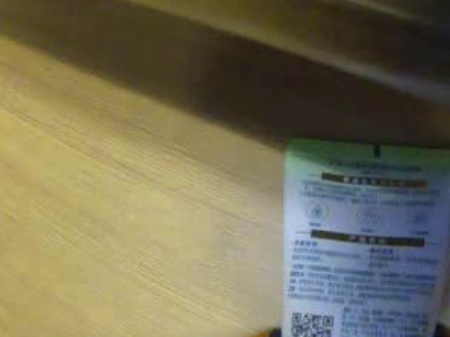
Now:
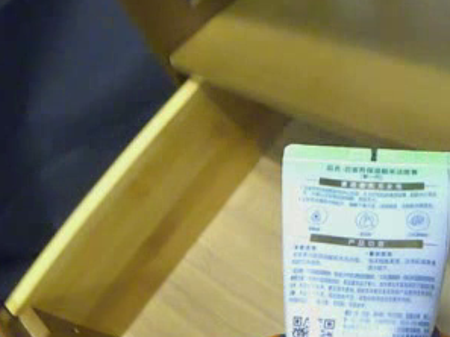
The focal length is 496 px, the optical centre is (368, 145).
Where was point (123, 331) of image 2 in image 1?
out of view
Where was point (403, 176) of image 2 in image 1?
moved
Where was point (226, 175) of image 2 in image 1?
out of view
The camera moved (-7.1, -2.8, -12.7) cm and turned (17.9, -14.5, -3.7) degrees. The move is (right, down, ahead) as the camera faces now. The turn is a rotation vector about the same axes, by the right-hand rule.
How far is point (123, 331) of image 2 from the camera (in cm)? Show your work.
In image 1: out of view, so can't triangulate
Depth ≈ 28.0 cm
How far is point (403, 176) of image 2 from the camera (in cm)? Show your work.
In image 1: it moved, so can't triangulate
Depth ≈ 10.8 cm
